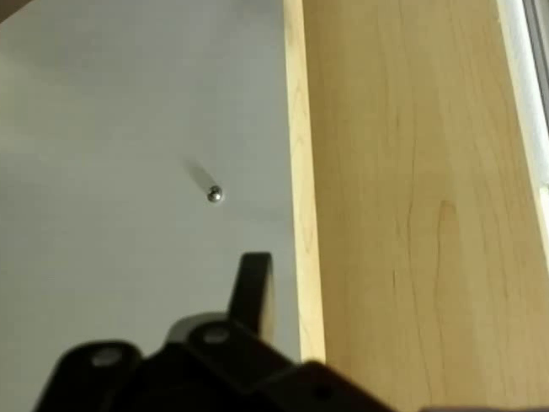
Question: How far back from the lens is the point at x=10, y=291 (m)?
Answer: 0.385

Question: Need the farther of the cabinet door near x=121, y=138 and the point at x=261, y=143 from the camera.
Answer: cabinet door near x=121, y=138

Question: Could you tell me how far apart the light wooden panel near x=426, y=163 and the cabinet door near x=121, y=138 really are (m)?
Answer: 0.170

